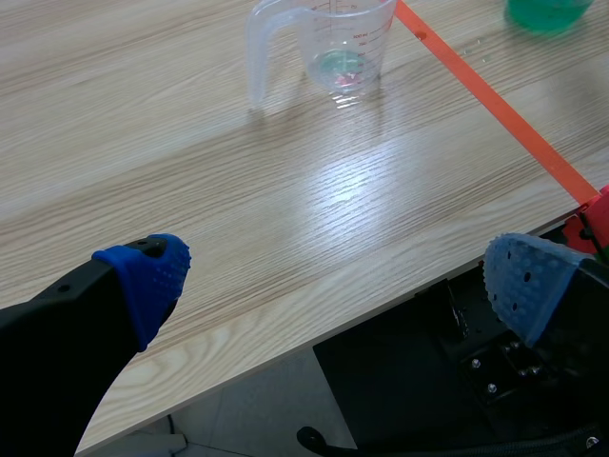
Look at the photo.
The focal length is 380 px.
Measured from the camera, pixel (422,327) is 47 centimeters away.
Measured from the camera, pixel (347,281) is 27 centimeters away.
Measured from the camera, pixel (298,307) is 26 centimeters away.
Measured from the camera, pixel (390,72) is 36 centimeters away.
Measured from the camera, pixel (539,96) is 33 centimeters away.
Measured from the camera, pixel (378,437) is 43 centimeters away.
